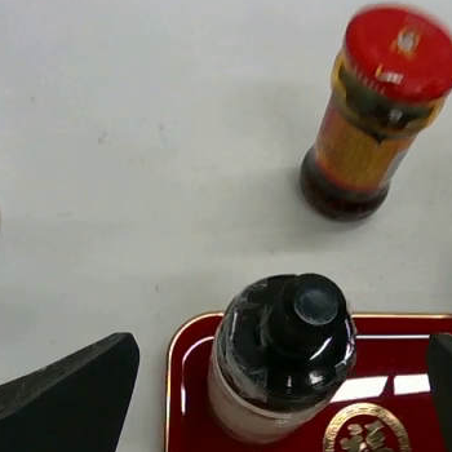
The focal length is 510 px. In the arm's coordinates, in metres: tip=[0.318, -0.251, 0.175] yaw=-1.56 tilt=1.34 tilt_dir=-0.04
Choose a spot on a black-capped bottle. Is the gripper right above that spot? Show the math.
Black-capped bottle: pixel (283, 354)
Going straight down, the gripper lands at: (251, 395)
Error right in the picture ≈ 0.010 m
Error up in the picture ≈ 0.013 m
Picture right, in the arm's axes = (cos(yaw), sin(yaw)) = (cos(-1.56), sin(-1.56)) = (0.011, -1.000)
Picture up, in the arm's axes = (-sin(yaw), cos(yaw)) = (1.000, 0.011)
Move = error right × picture right + error up × picture up = 0.010 × (0.011, -1.000) + 0.013 × (1.000, 0.011) = (0.013, -0.010) m
New position = tip + move = (0.318, -0.251) + (0.013, -0.010) = (0.331, -0.261) m
Length of the move = √(0.013² + (-0.010)²) = 0.016 m
Lined up (within 0.02 m)? 0.016 < 0.02, so yes
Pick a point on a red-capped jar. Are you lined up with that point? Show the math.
Red-capped jar: pixel (398, 66)
Going straight down, the gripper lands at: (251, 395)
Error right in the picture ≈ 0.064 m
Error up in the picture ≈ 0.163 m
Picture right, in the arm's axes = (cos(yaw), sin(yaw)) = (cos(-1.56), sin(-1.56)) = (0.011, -1.000)
Picture up, in the arm's axes = (-sin(yaw), cos(yaw)) = (1.000, 0.011)
Move = error right × picture right + error up × picture up = 0.064 × (0.011, -1.000) + 0.163 × (1.000, 0.011) = (0.164, -0.062) m
New position = tip + move = (0.318, -0.251) + (0.164, -0.062) = (0.482, -0.313) m
Length of the move = √(0.164² + (-0.062)²) = 0.175 m
Lined up (within 0.02 m)? 0.175 ≥ 0.02, so no
